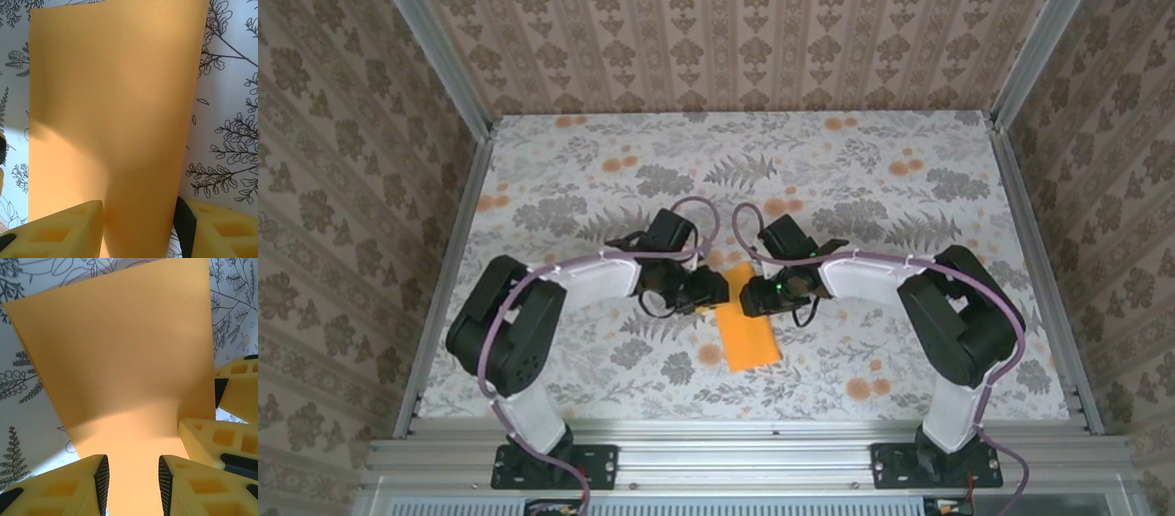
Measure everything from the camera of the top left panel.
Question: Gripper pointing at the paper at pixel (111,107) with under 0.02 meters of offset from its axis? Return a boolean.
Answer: false

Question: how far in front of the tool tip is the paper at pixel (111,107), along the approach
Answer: roughly 1.7 centimeters

